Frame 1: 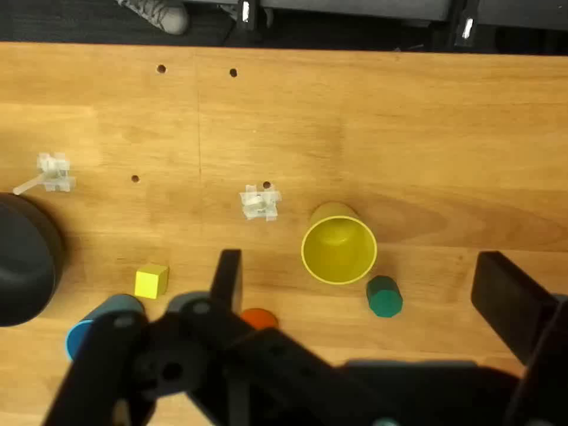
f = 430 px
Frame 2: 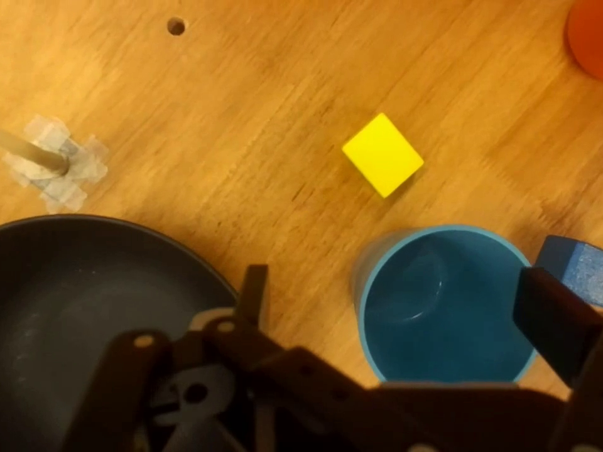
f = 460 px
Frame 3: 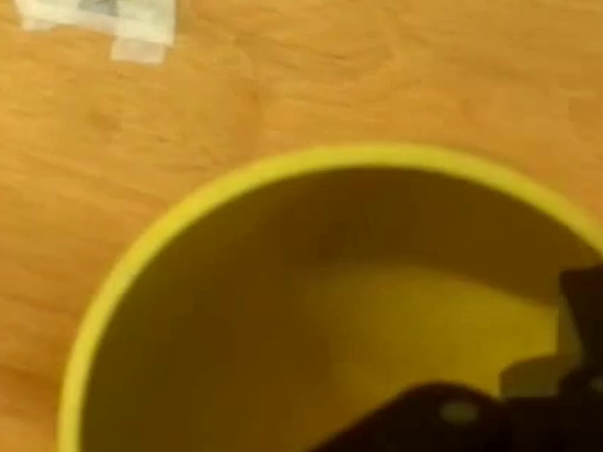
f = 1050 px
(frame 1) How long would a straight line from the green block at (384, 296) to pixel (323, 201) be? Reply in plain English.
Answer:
It comes to 13.3 cm.
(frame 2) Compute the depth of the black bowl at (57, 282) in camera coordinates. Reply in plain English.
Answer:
24.8 cm, roughly.
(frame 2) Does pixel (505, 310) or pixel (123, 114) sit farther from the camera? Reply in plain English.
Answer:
My answer is pixel (123, 114).
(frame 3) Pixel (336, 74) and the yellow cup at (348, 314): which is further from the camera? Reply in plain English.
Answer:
Pixel (336, 74), it's more distant.
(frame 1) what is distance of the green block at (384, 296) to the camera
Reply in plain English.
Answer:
Approximately 51.4 cm.
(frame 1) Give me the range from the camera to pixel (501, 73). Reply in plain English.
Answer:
It's 46.4 cm away.
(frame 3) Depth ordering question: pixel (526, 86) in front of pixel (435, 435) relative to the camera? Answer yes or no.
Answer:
No.
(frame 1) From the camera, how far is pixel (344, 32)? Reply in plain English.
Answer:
It's about 112.7 cm away.
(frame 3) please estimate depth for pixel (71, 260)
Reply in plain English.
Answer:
Looks like 28.0 cm.
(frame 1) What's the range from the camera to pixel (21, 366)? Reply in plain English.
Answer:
I'd say 62.5 cm.
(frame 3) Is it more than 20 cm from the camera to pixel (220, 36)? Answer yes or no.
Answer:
Yes.
